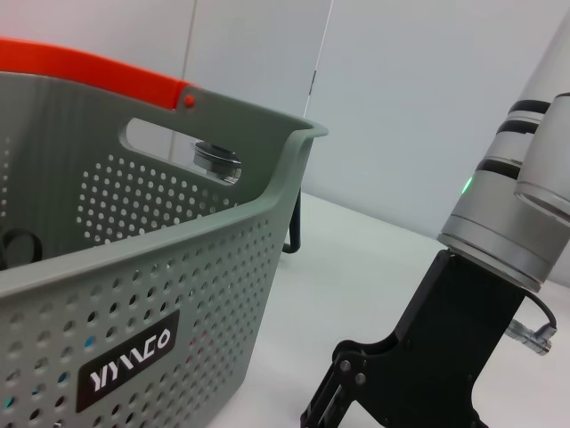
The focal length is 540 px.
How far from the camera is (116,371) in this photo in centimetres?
21.5

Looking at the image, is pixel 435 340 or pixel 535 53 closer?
pixel 435 340

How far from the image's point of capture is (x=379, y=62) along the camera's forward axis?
870 mm

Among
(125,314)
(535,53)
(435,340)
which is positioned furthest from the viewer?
(535,53)

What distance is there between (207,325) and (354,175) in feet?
2.219

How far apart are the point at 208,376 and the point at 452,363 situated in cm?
13.0

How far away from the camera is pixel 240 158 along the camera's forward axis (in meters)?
0.391

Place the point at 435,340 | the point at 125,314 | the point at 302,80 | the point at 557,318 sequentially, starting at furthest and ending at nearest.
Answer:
the point at 302,80 → the point at 557,318 → the point at 435,340 → the point at 125,314

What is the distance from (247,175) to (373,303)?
0.254m

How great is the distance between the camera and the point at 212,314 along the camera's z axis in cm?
27.7

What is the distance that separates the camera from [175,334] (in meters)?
0.248

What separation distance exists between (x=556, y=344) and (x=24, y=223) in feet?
1.770

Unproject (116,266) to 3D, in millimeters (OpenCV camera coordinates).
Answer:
(-56, 17, 186)

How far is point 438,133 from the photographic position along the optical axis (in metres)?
0.851

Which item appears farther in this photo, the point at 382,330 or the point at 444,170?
the point at 444,170

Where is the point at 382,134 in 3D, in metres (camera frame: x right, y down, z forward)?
(0.169, -0.136, 0.888)

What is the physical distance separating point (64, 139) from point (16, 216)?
0.074m

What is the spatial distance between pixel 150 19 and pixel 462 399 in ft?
1.441

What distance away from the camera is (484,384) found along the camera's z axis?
0.471 meters

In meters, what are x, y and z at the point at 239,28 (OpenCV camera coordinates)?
(-0.049, -0.234, 0.673)

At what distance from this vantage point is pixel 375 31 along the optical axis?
86.3cm

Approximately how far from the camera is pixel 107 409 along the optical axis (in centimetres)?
21.9

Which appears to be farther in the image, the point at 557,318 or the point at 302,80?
the point at 302,80
